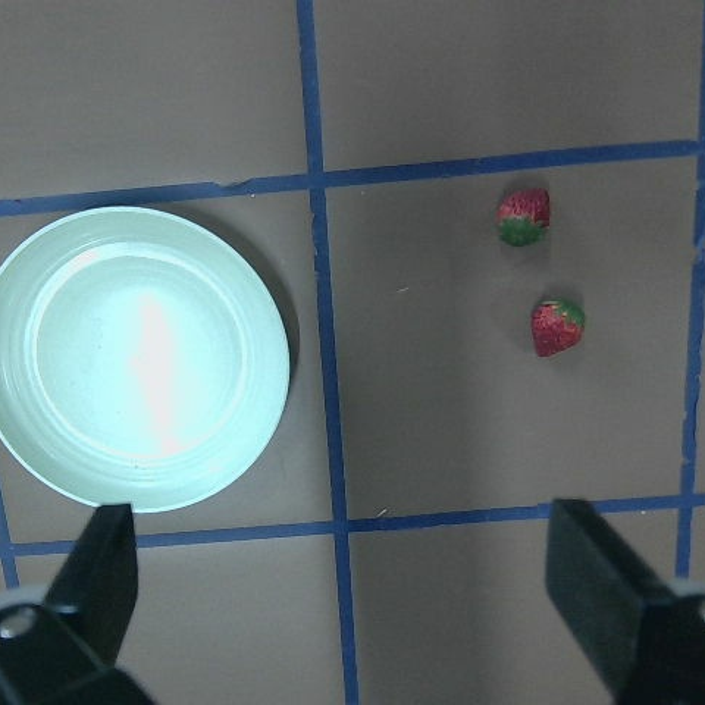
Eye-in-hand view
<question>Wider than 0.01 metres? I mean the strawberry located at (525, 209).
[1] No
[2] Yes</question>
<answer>[2]</answer>
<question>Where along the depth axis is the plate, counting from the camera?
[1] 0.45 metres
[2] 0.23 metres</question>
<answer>[1]</answer>
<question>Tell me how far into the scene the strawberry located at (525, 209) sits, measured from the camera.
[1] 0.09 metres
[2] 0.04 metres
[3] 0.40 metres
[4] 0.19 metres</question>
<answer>[3]</answer>
